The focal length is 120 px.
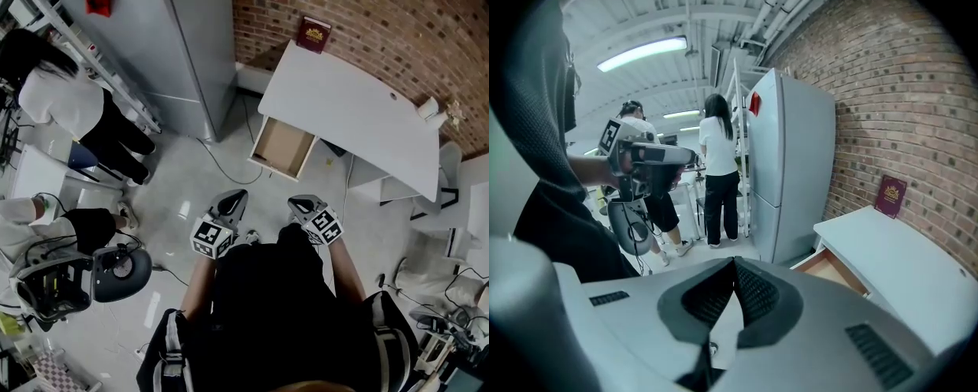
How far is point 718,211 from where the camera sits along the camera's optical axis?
48.36 inches

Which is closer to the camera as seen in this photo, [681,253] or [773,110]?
[773,110]

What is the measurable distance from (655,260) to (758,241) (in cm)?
117.7

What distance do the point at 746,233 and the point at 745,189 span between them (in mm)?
570

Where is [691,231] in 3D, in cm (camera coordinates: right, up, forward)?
(-55.5, -47.0, 150.2)

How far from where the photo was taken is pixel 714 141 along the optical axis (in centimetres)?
91.4

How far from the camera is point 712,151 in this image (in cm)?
95.4

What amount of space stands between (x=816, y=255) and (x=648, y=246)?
1.08 meters

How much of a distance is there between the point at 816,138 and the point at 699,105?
398.8 cm

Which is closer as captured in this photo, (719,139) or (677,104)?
(719,139)

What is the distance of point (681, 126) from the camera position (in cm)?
367.2

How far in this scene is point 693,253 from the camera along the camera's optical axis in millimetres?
1245

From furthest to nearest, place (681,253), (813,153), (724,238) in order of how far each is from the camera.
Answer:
(724,238) > (681,253) > (813,153)

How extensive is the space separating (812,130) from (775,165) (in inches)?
13.96

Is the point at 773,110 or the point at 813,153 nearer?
the point at 773,110

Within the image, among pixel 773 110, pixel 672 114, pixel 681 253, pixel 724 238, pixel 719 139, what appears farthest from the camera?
pixel 672 114

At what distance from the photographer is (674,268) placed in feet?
3.44

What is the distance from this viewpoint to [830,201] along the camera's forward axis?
0.88 metres

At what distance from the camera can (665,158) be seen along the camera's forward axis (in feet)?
0.55

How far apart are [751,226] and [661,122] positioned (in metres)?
4.55

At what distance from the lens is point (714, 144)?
925 millimetres

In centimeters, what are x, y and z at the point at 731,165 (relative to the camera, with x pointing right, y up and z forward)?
(-2.2, 27.7, 105.4)

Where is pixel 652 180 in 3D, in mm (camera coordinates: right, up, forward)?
(-162, 30, 212)
